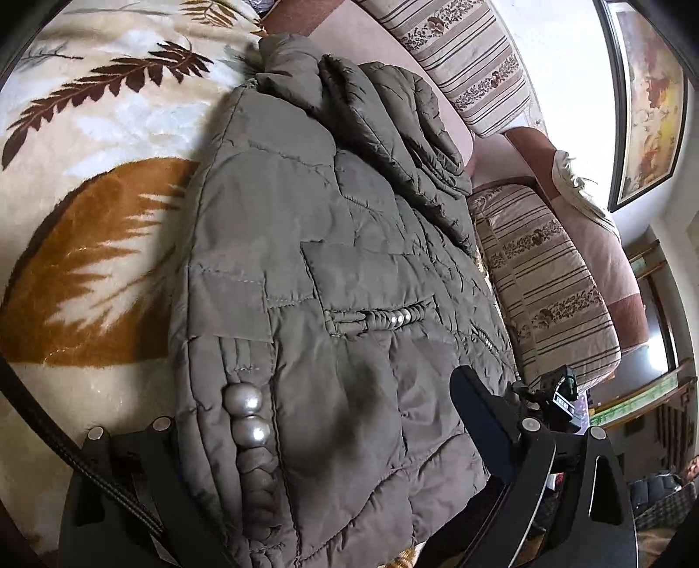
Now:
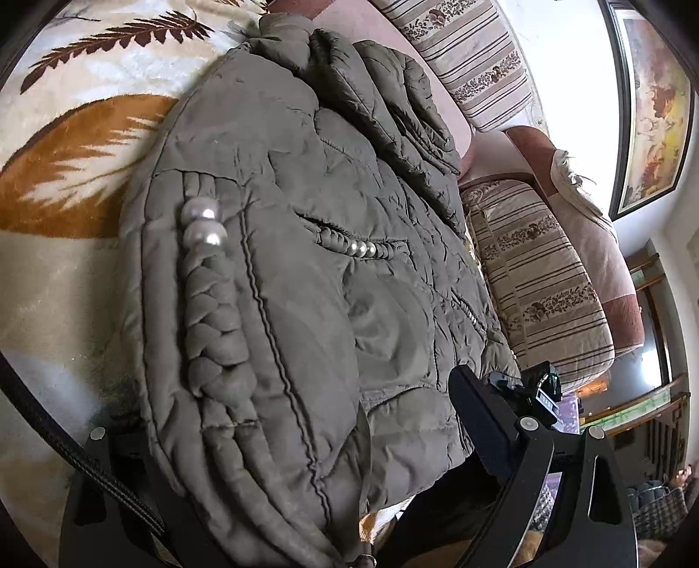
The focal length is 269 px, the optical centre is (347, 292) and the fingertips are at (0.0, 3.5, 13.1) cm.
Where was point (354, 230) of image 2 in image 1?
[392, 303]
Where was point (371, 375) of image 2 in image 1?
[419, 441]
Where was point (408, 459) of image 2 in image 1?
[448, 500]
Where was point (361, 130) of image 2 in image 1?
[378, 169]
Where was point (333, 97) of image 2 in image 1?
[350, 137]
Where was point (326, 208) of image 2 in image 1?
[366, 293]
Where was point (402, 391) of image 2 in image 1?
[441, 445]
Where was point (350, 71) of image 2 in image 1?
[368, 109]
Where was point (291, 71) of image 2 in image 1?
[304, 110]
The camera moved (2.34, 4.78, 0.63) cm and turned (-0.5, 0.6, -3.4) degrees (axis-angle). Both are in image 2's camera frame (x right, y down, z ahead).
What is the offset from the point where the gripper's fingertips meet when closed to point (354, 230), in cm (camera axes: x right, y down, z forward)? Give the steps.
Match in image 1: (392, 303)
Lens distortion: small
With the camera's turn undone = (392, 303) rotated by (0.5, -0.6, 3.4) degrees = (388, 303)
Shift in y = 303 - 230 = 73 px
Pixels from centre = 303 - 292 = 11 px
Depth = (focal length * move down - pixels from centre * move ahead) / shift = (269 * 4.78 - 11 * 0.63) / 73 = (1285.82 - 6.93) / 73 = 1278.89 / 73 = 17.5 cm
Right of the camera = (x - centre x) * depth / focal length = (354 - 347) * 17.5 / 269 = 0.5 cm
Down from the camera = (y - centre y) * depth / focal length = (230 - 292) * 17.5 / 269 = -4.0 cm
Offset = (right, down, depth) - fingertips = (0.5, -4.0, 17.5) - (0.0, 3.5, 13.1) = (0.5, -7.5, 4.4) cm
Would closing now pinch that exact spot? no
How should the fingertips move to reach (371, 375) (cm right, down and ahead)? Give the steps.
Match in image 1: (419, 441)
Lens distortion: too large to triangulate
Estimated depth ≈ 13.3 cm
Right of the camera ≈ 1.3 cm
Down from the camera ≈ 4.3 cm
Offset = (right, down, depth) - fingertips = (1.3, 4.3, 13.3) - (0.0, 3.5, 13.1) = (1.3, 0.8, 0.2) cm
Would closing now pinch that exact spot? yes
